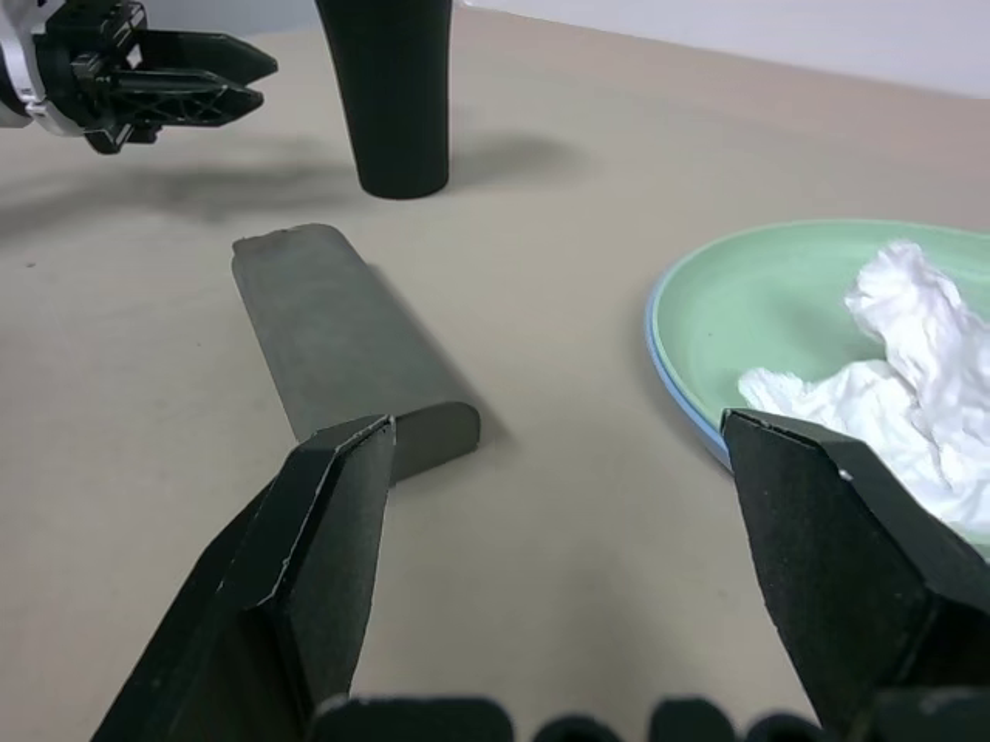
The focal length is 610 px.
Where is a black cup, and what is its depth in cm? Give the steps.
Location: (390, 45)
Opposite edges: (342, 99), (447, 99)
Size in pixels = 447 − 342 = 105 px
Real size ≈ 5.4 cm
Distance = focal length × real size ÷ size in pixels = 610 × 5.4 ÷ 105 = 31.4 cm
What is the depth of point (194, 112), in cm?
30.5
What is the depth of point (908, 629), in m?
0.060
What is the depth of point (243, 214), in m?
0.335
